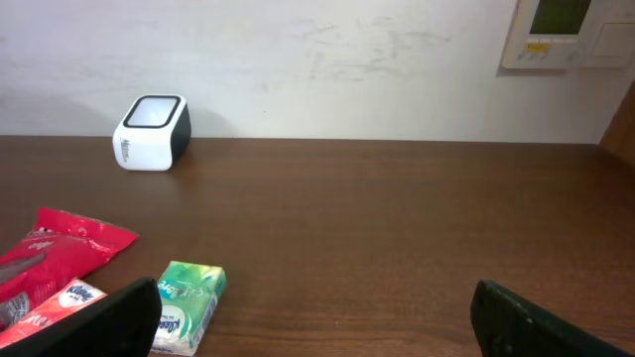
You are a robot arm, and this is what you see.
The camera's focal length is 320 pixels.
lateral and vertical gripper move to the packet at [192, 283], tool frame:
Left: 11 cm and down: 13 cm
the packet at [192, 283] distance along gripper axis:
14 cm
